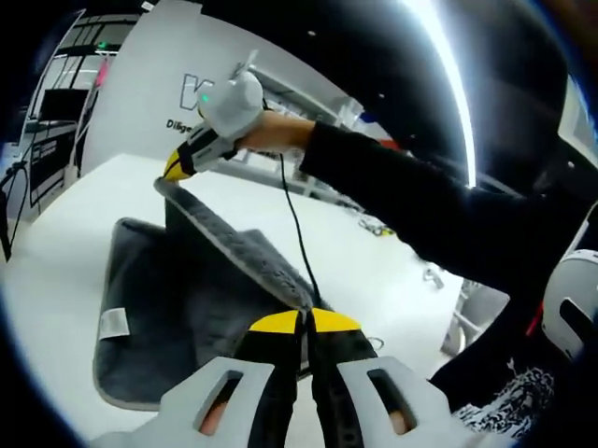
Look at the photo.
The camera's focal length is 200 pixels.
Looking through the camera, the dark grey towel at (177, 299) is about 21 cm away.
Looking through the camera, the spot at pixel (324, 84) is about 278 cm away.
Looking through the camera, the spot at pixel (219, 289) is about 25 cm away.
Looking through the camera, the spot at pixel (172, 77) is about 152 cm away.
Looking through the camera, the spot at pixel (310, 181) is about 281 cm away.
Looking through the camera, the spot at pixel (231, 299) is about 24 cm away.
